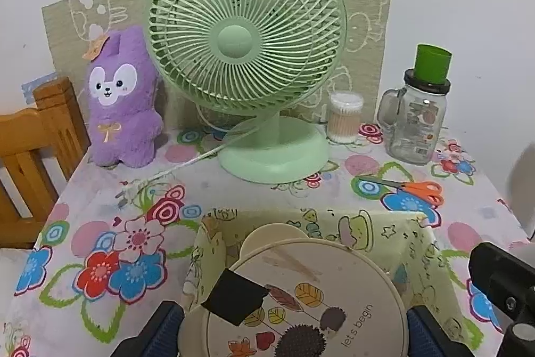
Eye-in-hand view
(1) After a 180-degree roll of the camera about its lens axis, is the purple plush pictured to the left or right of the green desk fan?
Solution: right
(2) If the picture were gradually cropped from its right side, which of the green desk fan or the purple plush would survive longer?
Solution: the purple plush
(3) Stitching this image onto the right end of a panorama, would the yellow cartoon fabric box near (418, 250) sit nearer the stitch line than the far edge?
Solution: no
